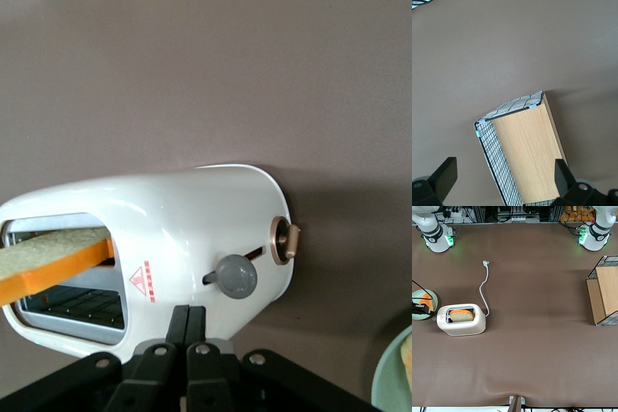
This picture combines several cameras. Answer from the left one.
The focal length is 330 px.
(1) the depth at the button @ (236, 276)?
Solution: 174 millimeters
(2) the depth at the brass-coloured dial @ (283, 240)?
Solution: 263 millimeters
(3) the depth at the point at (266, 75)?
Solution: 300 millimeters
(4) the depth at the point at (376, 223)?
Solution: 263 millimeters
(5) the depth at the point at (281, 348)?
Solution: 322 millimeters
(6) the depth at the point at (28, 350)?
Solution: 604 millimeters
